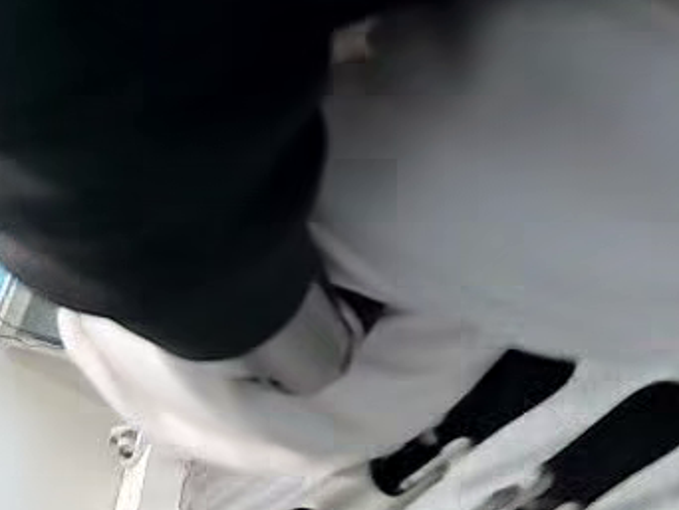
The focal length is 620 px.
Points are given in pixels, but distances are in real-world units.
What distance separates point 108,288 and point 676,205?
75 mm

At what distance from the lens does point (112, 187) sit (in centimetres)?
7.5

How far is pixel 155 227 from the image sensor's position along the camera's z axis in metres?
0.080

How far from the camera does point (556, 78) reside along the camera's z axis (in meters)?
0.084

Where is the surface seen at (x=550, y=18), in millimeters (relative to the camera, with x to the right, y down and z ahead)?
(26, -29, 82)

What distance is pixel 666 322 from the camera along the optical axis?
0.096 m

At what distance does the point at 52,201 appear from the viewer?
0.077m

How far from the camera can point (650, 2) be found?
0.080 meters

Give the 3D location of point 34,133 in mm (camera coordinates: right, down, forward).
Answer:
(-32, -12, 71)

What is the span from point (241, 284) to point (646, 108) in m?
0.058

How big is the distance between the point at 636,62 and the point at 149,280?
0.225ft

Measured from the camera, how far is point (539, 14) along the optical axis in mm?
82

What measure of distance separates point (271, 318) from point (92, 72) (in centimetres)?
4.3

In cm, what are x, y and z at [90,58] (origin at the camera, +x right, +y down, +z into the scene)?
(-2.4, -1.8, 6.5)

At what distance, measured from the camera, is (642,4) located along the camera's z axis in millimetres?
80

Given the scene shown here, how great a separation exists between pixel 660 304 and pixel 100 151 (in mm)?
80

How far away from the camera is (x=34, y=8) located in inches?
2.43
